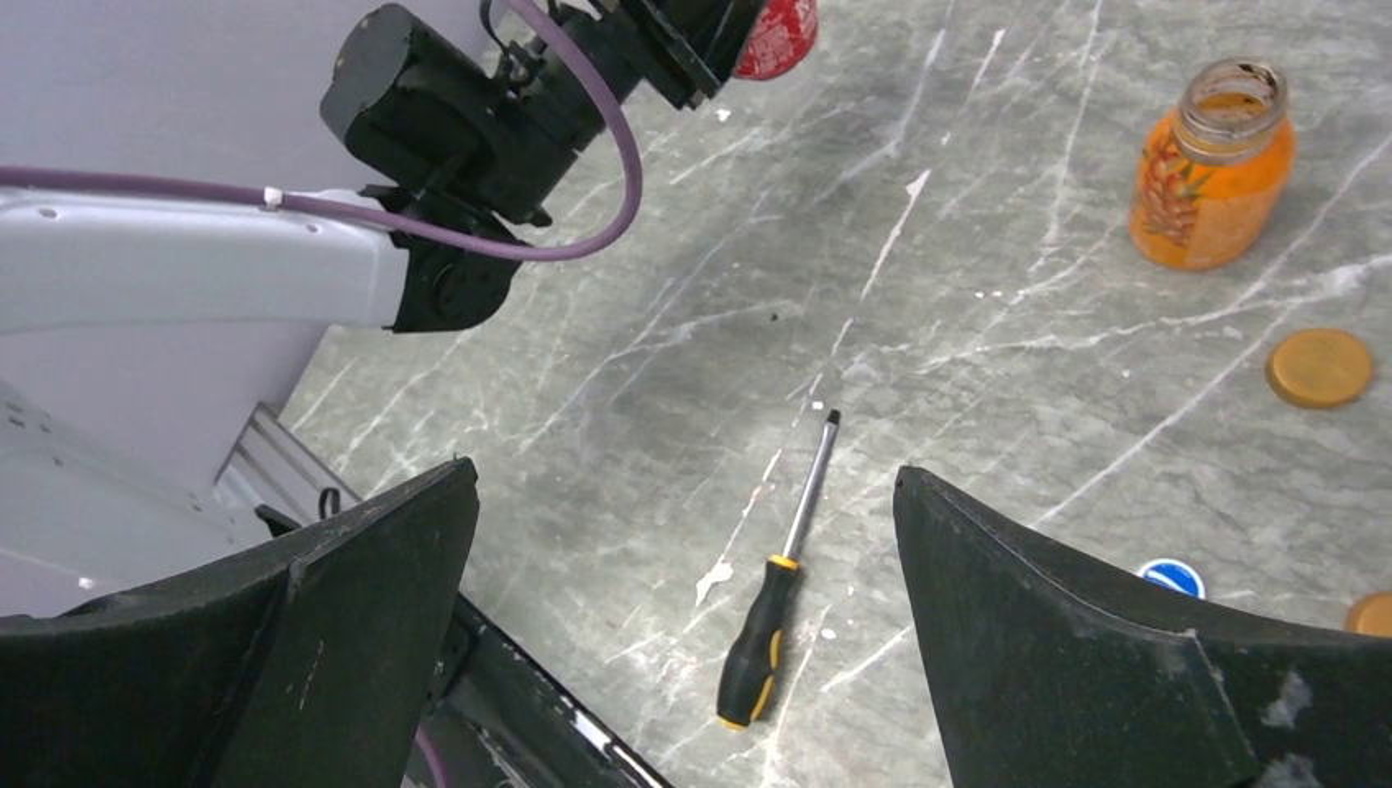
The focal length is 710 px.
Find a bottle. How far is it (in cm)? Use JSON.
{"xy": [1220, 143], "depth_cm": 30.7}
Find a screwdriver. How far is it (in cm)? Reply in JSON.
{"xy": [750, 660], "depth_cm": 41.5}
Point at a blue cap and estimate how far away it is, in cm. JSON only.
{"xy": [1176, 570], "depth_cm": 34.8}
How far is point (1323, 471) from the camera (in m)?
0.344
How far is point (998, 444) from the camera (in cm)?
41.4
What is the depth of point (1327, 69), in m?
0.391
